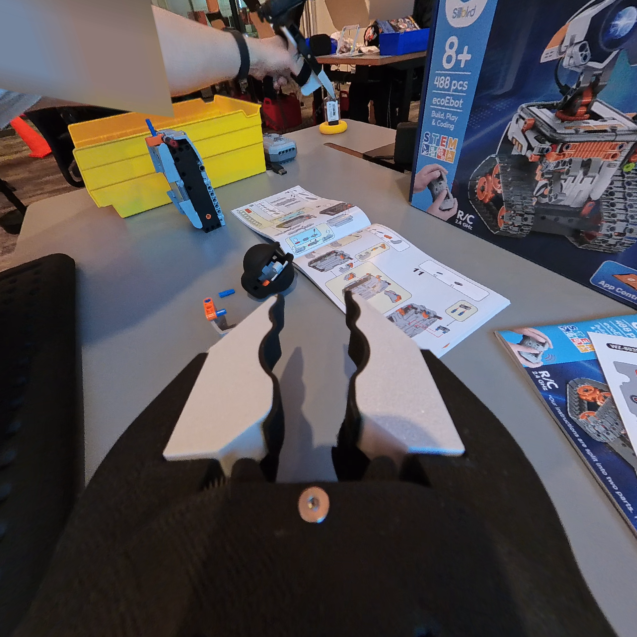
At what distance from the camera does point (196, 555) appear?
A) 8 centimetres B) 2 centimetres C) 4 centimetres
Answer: C) 4 centimetres
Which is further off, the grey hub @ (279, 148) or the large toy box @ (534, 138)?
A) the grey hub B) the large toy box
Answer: A) the grey hub
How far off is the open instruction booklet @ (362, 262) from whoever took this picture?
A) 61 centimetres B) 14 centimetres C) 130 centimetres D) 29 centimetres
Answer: D) 29 centimetres
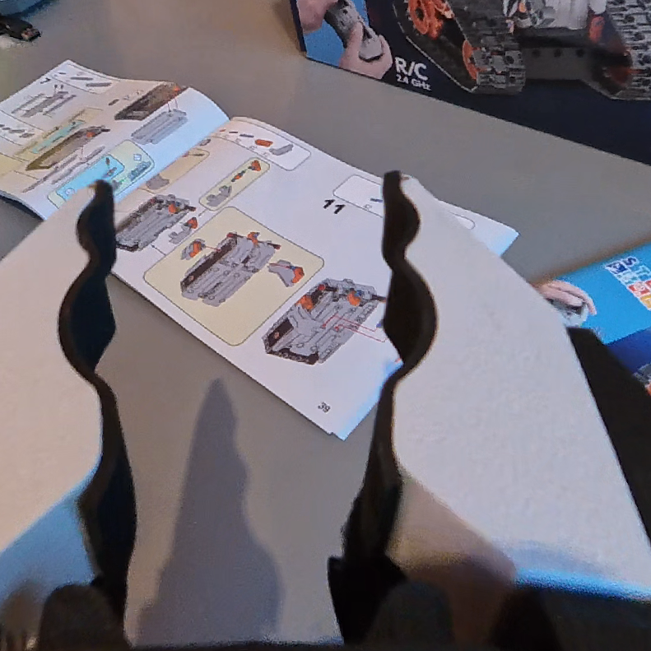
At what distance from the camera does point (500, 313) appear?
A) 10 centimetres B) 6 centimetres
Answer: A) 10 centimetres
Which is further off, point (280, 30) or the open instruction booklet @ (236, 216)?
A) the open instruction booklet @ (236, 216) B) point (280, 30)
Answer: B) point (280, 30)
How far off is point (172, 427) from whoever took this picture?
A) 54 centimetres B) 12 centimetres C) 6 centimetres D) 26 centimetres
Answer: D) 26 centimetres
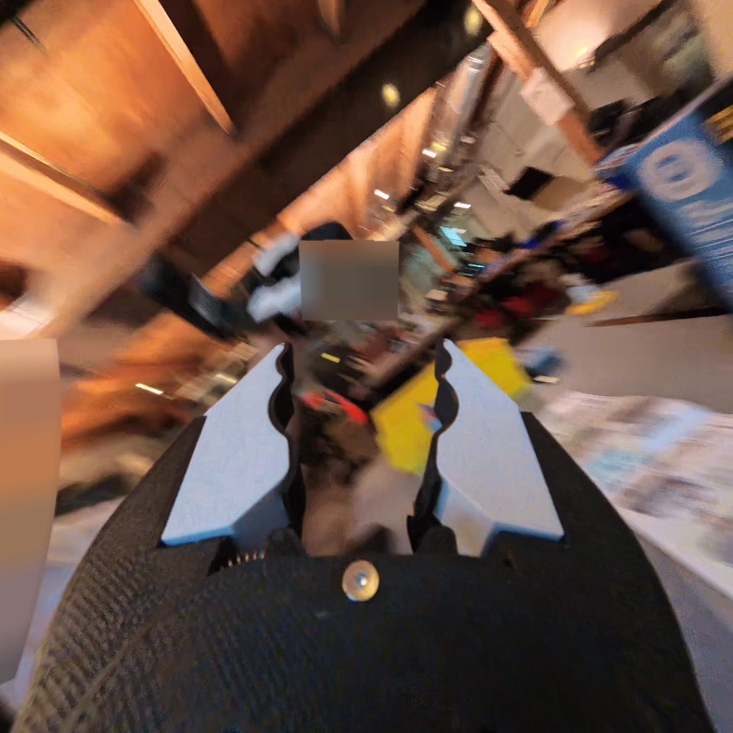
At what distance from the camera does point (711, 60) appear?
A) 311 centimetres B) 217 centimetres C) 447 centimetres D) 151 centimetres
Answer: C) 447 centimetres
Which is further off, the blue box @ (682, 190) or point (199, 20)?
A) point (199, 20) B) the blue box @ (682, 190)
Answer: A) point (199, 20)
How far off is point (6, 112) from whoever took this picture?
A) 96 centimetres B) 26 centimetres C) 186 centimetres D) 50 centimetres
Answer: C) 186 centimetres
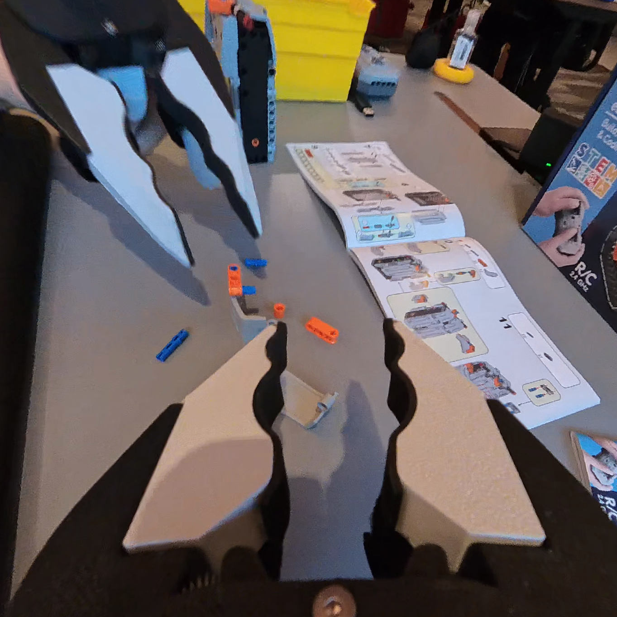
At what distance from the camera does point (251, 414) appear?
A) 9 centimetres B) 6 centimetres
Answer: A) 9 centimetres
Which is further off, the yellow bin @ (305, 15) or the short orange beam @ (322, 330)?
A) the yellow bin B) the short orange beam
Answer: A) the yellow bin
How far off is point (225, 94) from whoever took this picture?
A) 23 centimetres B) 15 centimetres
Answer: A) 23 centimetres
